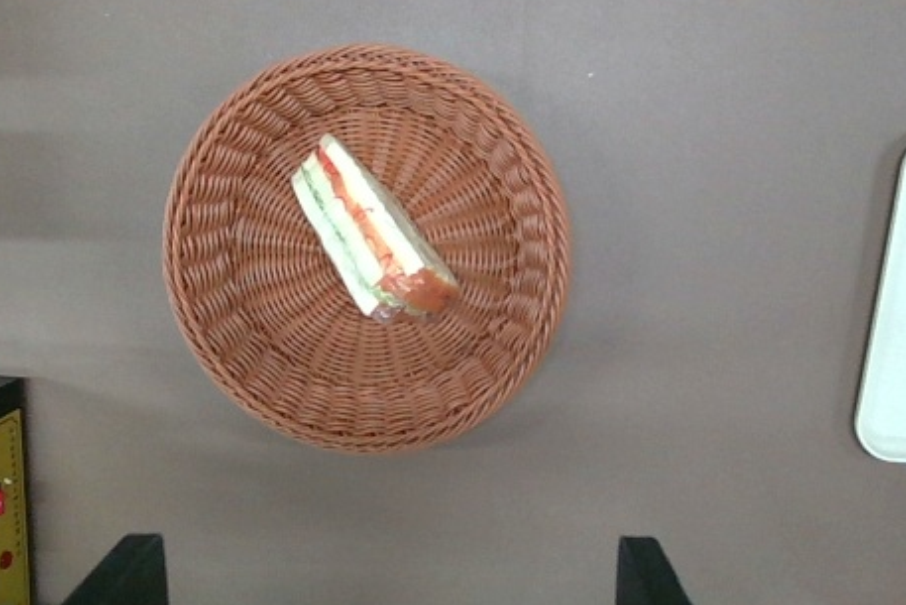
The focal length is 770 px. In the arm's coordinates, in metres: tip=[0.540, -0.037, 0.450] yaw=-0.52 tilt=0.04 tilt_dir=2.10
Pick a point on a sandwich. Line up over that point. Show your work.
Sandwich: at (395, 272)
Spot straight below the gripper: (454, 283)
Error right in the picture ≈ -0.033 m
Error up in the picture ≈ 0.023 m
Picture right, in the arm's axes = (cos(yaw), sin(yaw)) = (cos(-0.52), sin(-0.52)) = (0.868, -0.497)
Picture up, in the arm's axes = (-sin(yaw), cos(yaw)) = (0.497, 0.868)
Move = error right × picture right + error up × picture up = -0.033 × (0.868, -0.497) + 0.023 × (0.497, 0.868) = (-0.017, 0.036) m
Goal = tip + move = (0.540, -0.037) + (-0.017, 0.036) = (0.523, -0.001) m
Length of the move = √((-0.017)² + 0.036²) = 0.040 m
Lined up before the move (within 0.02 m)? 0.040 ≥ 0.02, so no
